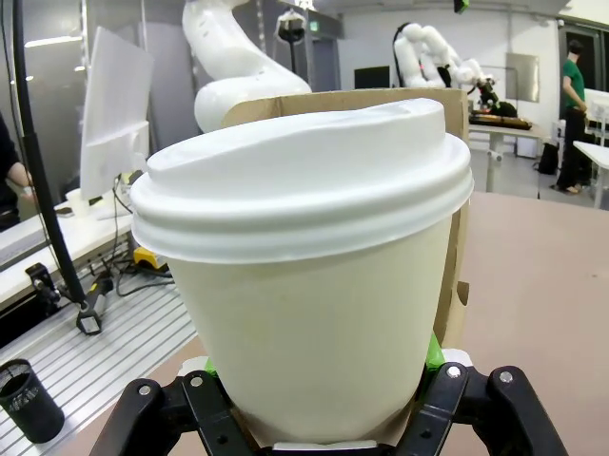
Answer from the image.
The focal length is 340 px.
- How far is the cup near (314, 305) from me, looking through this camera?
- It's about 6.4 centimetres away.
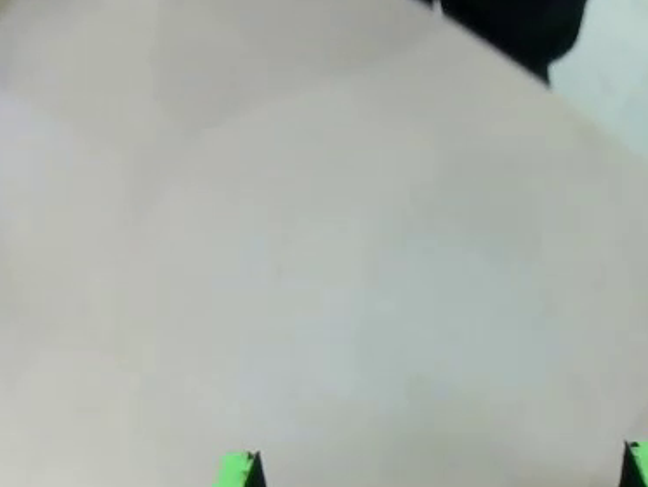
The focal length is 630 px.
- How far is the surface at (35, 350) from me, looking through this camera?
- It's about 37.7 centimetres away.
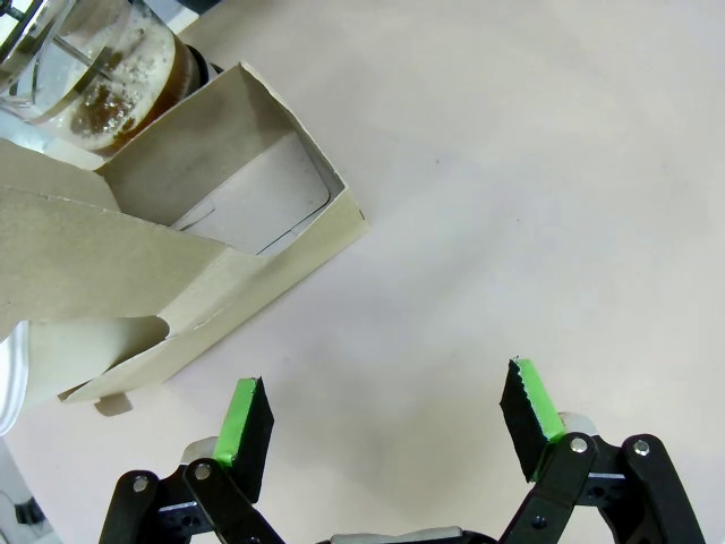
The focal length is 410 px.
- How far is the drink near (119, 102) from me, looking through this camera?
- It's about 17.8 centimetres away.
